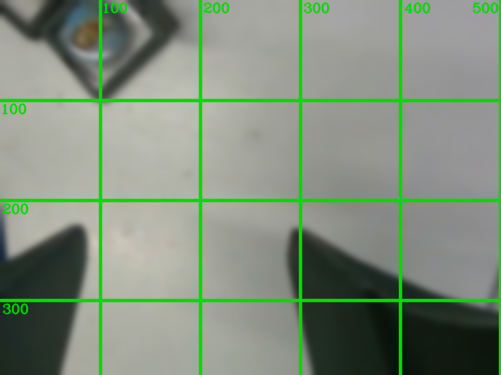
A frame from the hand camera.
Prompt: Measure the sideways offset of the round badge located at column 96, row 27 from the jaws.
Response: Left by 6.4 cm

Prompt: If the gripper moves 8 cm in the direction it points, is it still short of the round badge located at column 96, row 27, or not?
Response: Yes

